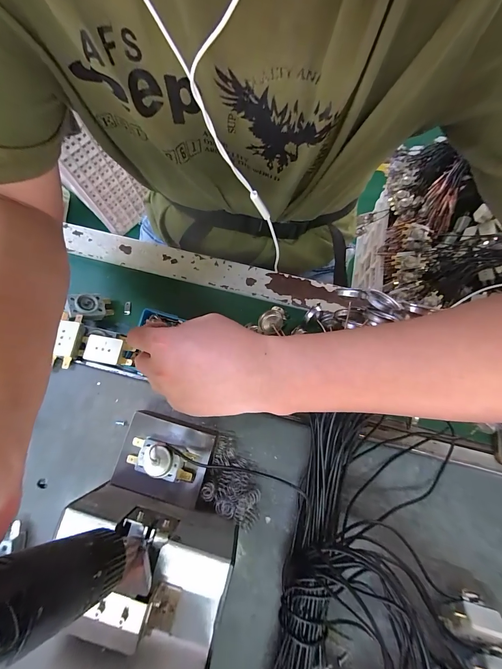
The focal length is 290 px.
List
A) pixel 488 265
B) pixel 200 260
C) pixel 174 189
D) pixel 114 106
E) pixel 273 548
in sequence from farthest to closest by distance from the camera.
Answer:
pixel 488 265 > pixel 200 260 > pixel 174 189 > pixel 273 548 > pixel 114 106

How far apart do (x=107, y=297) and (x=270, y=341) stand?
0.822 ft

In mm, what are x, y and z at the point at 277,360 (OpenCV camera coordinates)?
(18, 17, 195)

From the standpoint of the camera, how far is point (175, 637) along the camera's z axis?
0.19 m

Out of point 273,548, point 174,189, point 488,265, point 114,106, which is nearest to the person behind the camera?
point 114,106

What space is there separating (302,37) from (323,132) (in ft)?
0.16

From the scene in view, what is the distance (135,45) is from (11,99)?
8.7cm

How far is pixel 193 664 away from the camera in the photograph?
0.18m

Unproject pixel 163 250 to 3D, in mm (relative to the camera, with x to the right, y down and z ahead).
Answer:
(-112, -108, 369)

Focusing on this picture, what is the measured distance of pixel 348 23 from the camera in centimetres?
14.7

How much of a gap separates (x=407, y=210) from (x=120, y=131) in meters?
0.69

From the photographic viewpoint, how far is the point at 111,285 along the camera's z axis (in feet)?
1.19

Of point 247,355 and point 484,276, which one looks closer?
point 247,355

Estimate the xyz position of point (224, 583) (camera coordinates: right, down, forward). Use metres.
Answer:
(-0.018, 0.169, 0.198)

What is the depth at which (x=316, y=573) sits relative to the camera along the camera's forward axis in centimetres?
22.4

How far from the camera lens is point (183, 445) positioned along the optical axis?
269mm

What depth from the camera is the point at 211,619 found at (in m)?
0.19

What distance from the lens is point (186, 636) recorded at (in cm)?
19.1

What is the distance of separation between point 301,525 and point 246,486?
0.06 meters

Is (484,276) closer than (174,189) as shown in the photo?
No

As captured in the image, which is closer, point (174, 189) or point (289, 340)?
point (289, 340)

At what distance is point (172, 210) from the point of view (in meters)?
0.39

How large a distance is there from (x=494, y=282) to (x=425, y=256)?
0.16 m
